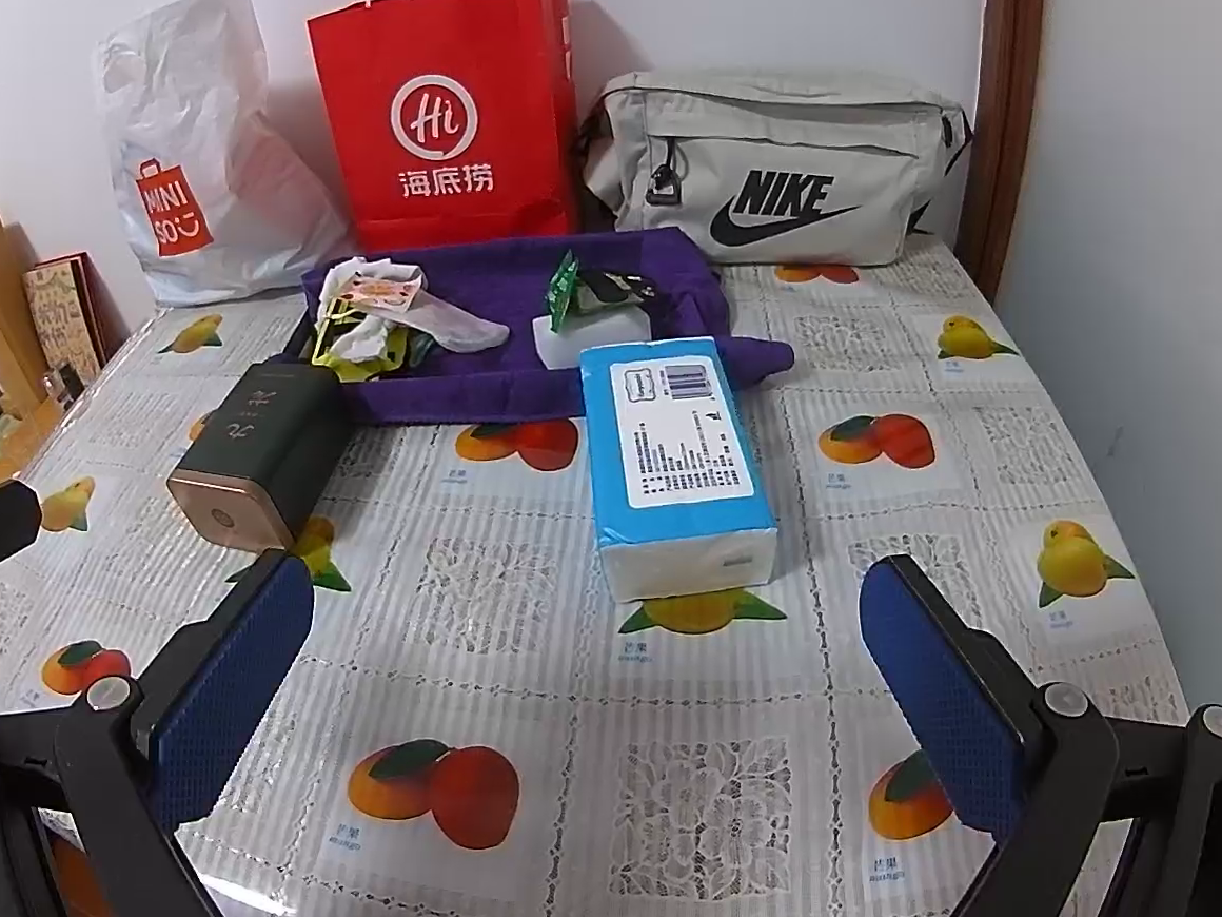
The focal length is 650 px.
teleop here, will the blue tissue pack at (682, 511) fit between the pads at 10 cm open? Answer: Yes
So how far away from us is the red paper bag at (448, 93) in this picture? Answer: 54.7 cm
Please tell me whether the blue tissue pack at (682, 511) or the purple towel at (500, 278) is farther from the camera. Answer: The purple towel
